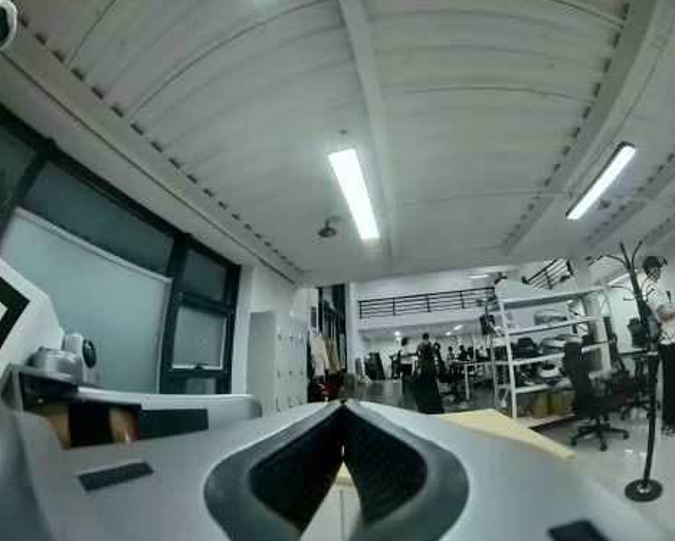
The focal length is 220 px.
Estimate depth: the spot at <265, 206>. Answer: 2.368 m
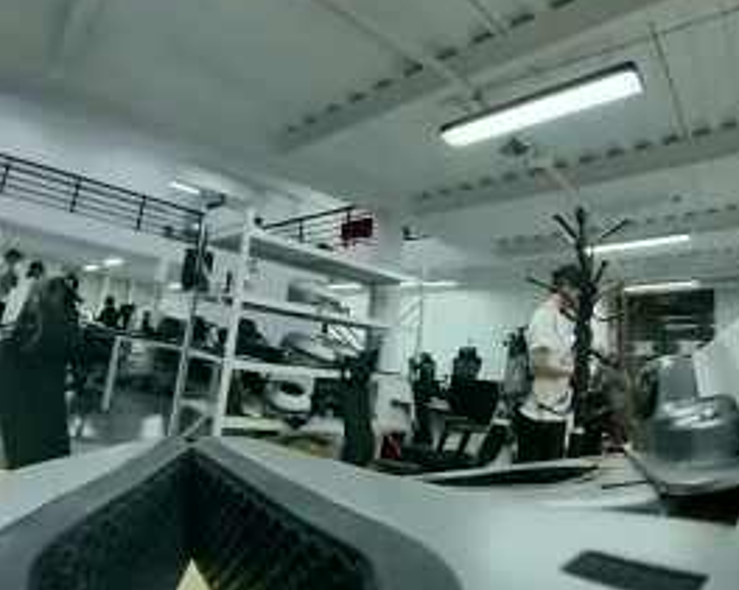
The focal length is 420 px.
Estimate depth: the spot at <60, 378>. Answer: 1.084 m
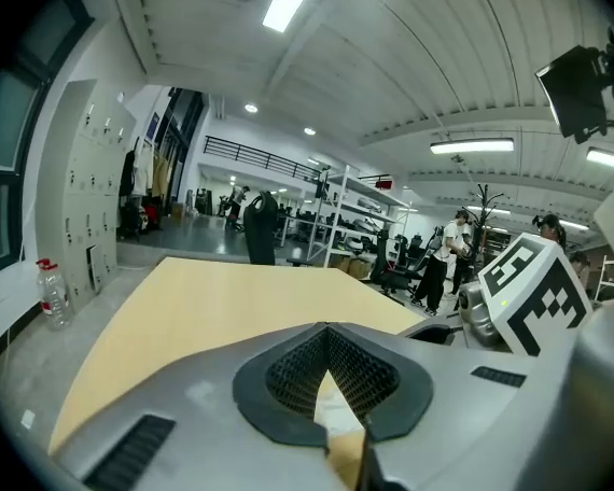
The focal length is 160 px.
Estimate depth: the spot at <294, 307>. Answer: 0.524 m
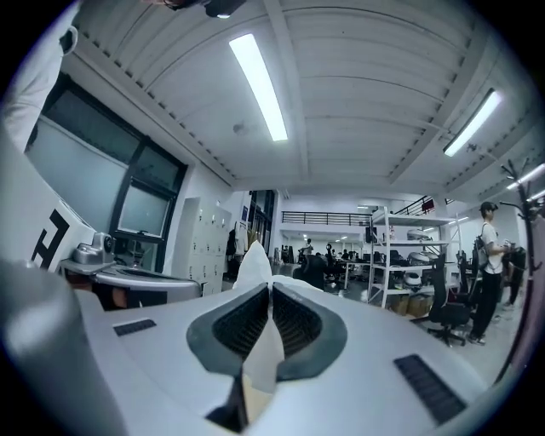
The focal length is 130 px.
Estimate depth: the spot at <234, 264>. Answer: 3.026 m
